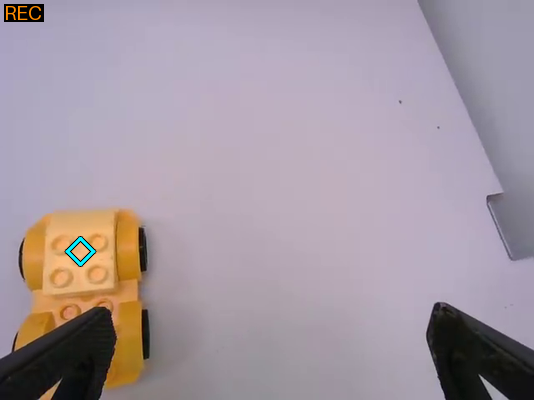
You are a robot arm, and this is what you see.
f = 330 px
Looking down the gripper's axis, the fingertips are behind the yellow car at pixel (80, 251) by 0.067m.
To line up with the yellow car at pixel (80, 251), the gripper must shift left.
